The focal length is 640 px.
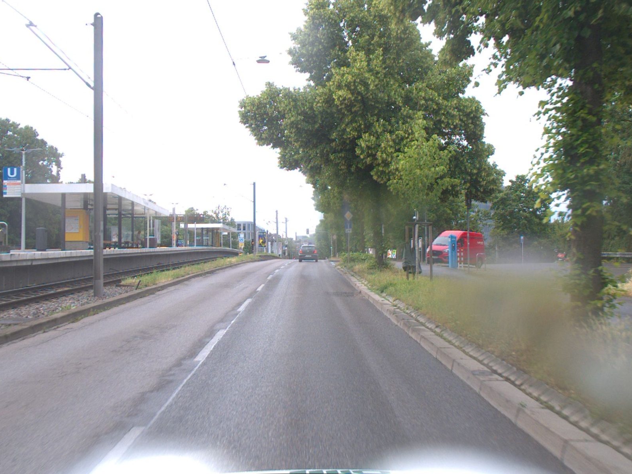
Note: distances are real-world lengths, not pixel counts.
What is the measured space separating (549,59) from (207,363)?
18.9ft

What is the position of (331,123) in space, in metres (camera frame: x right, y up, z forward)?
(0.72, 4.86, 28.68)

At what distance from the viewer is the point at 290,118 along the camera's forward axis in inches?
1066

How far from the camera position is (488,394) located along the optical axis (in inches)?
258

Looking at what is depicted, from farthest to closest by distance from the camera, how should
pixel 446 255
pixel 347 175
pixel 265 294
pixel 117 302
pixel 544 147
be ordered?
pixel 446 255 → pixel 347 175 → pixel 265 294 → pixel 117 302 → pixel 544 147

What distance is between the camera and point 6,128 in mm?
72365

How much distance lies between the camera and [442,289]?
14.9 m

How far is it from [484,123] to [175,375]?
76.6 feet

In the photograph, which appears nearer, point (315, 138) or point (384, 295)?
point (384, 295)

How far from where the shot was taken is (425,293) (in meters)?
14.8

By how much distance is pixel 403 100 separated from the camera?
2710cm

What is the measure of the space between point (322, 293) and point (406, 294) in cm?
465

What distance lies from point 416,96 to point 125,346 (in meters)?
20.1

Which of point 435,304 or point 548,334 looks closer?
point 548,334

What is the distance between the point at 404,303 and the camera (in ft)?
46.0

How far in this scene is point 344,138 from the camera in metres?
27.4

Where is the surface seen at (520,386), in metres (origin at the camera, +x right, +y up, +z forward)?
(2.04, -1.42, 6.40)

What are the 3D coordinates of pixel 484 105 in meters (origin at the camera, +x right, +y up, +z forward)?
(7.20, 5.37, 27.39)

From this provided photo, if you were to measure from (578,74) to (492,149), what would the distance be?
20718mm

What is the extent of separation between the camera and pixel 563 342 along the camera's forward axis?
746 centimetres

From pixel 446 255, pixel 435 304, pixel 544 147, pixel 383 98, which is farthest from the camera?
pixel 446 255

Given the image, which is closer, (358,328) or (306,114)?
(358,328)

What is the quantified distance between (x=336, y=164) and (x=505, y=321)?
21554mm
